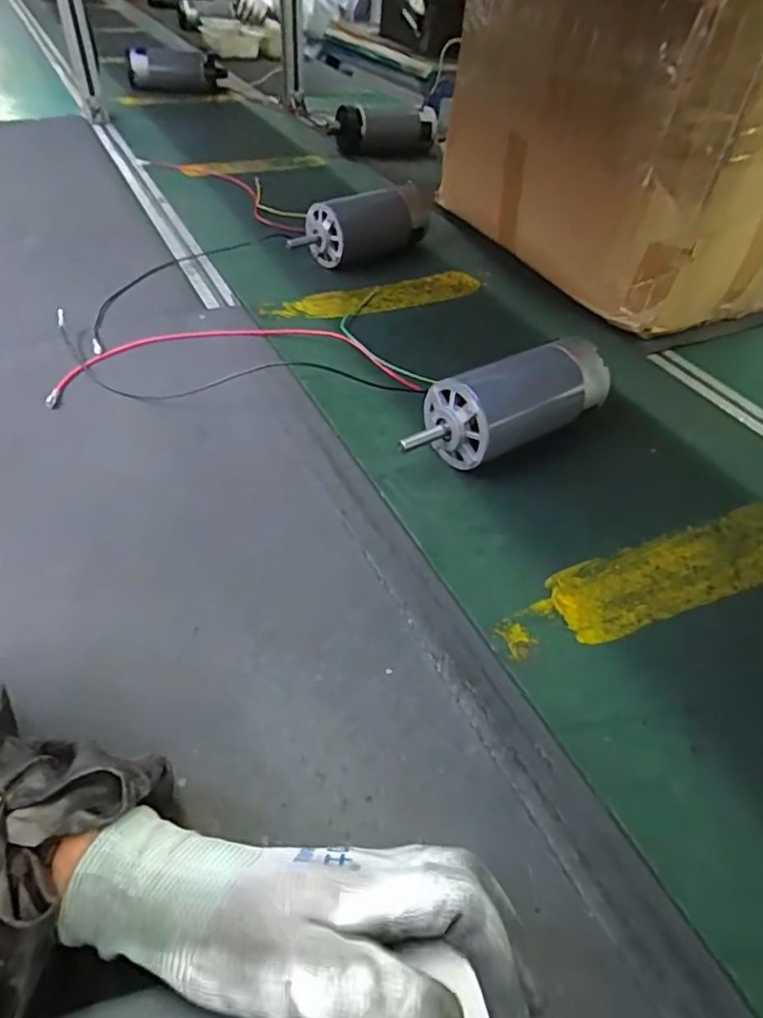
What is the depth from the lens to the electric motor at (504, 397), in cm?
55.2
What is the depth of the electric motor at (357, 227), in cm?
83.7
